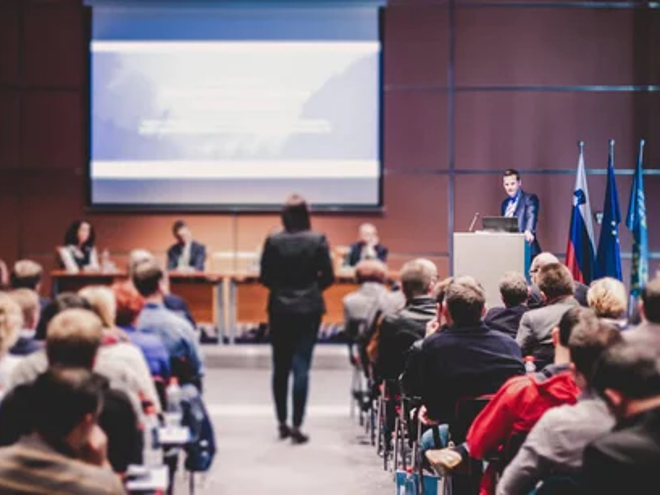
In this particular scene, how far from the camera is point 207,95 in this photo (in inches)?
465

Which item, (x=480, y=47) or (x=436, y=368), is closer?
(x=436, y=368)

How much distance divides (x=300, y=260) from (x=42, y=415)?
4553 mm

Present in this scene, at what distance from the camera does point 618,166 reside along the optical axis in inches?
479

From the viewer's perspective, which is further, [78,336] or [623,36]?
[623,36]

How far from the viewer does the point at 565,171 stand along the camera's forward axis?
12.1 meters

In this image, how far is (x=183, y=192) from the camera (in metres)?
12.0

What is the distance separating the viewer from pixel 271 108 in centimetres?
1182

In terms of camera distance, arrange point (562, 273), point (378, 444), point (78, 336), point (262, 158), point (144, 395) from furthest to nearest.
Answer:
point (262, 158), point (378, 444), point (562, 273), point (144, 395), point (78, 336)

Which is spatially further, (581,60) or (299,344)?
(581,60)

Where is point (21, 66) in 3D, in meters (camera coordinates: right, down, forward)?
(-3.28, -1.92, 12.01)

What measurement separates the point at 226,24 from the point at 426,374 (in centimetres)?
787

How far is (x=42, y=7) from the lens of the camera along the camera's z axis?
11944 millimetres

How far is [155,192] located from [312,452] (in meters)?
5.62

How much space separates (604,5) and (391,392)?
7.31 m

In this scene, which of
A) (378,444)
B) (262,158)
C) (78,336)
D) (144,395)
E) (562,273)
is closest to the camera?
(78,336)

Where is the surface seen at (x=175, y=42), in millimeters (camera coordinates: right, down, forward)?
(-1622, -2146, 11874)

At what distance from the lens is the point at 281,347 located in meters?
7.22

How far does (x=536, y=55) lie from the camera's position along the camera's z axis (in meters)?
12.2

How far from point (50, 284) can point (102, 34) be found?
2.70 meters

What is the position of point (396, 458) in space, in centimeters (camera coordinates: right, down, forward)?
(34, 109, 586)

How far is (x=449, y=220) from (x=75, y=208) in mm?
3984

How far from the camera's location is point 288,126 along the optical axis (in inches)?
465
